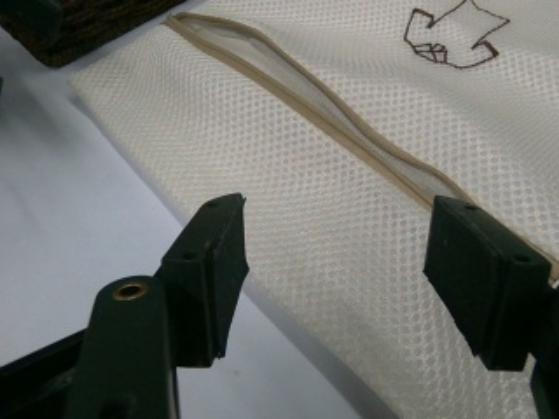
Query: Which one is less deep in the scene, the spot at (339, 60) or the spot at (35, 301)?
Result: The spot at (35, 301)
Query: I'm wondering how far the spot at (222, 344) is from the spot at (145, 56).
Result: 22.0 cm
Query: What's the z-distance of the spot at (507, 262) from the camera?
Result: 6.9 cm
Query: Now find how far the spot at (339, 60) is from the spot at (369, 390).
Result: 16.5 cm
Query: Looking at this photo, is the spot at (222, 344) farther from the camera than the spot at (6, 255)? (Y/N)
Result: N
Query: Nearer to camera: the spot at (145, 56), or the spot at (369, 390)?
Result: The spot at (369, 390)
